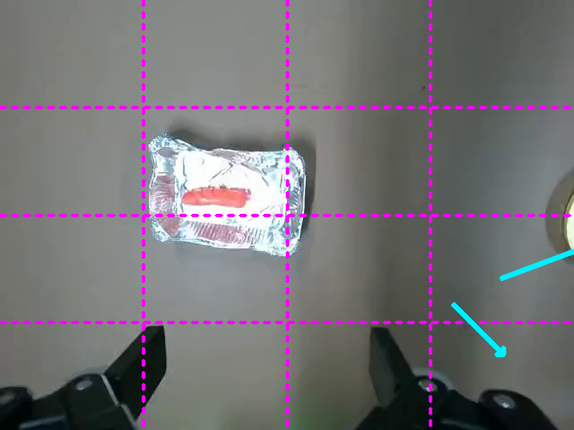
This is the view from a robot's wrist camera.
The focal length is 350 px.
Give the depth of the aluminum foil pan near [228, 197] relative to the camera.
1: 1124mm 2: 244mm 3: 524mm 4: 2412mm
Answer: 3: 524mm
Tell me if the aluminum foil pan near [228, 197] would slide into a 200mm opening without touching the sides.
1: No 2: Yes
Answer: 2: Yes
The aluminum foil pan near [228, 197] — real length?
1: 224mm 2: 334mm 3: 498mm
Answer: 1: 224mm
